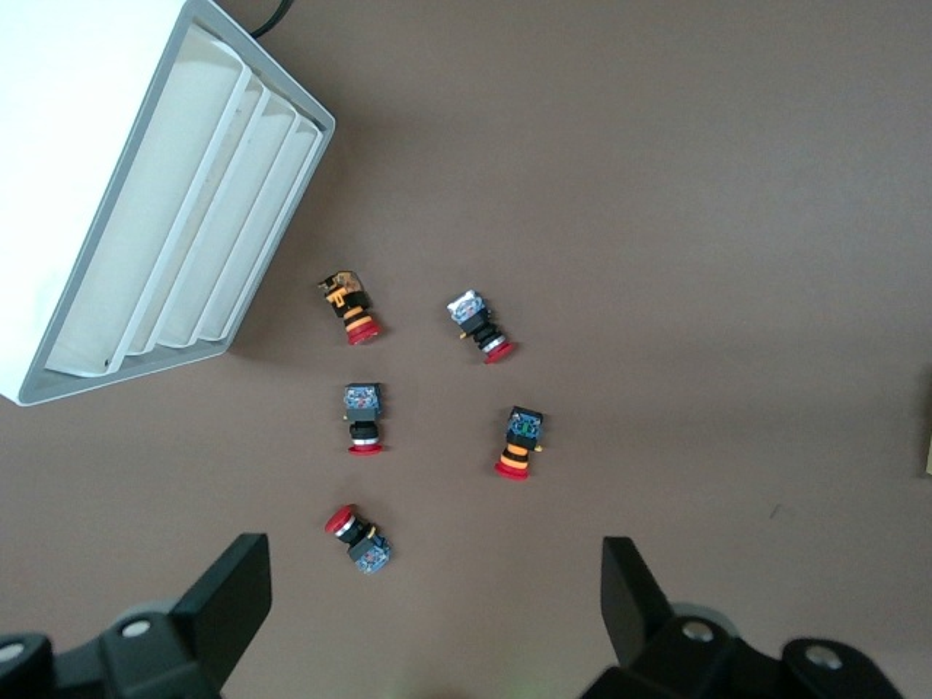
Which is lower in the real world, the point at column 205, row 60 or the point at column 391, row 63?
point at column 391, row 63
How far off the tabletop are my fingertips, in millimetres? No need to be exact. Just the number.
469
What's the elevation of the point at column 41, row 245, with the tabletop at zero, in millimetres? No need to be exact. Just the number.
285
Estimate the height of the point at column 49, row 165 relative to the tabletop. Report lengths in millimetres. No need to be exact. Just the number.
285
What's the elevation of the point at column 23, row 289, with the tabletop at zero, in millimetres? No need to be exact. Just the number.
285
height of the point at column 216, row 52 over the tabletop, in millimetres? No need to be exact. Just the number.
239
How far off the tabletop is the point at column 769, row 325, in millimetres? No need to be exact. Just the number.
0
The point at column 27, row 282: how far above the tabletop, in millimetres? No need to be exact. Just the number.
285
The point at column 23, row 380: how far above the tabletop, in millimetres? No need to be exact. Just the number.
286
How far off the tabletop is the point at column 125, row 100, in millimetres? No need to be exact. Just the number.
286
